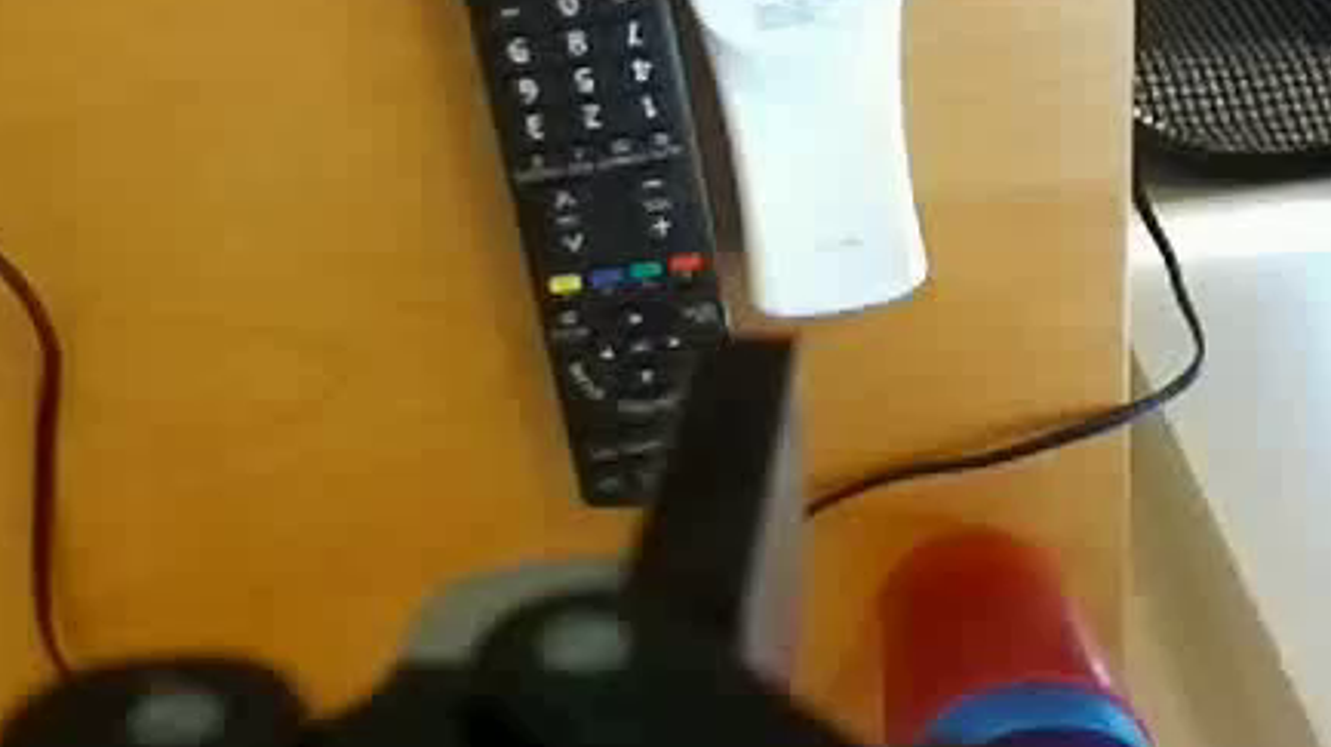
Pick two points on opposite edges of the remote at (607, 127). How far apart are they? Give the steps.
Actual size ~ 4.8 cm
Edge pixels: (503, 151), (686, 110)
Size in the image = sqrt((686 - 503)**2 + (151 - 110)**2) = 188 px
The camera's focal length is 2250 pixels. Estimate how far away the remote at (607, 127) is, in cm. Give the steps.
Distance from the camera = focal length * actual size / size in the image = 2250 * 4.8 / 188 = 57.4 cm
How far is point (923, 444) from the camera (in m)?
0.668
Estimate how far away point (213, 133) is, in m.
0.582
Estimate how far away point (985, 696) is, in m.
0.614
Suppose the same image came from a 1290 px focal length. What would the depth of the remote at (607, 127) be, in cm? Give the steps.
Distance from the camera = focal length * actual size / size in the image = 1290 * 4.8 / 188 = 32.9 cm
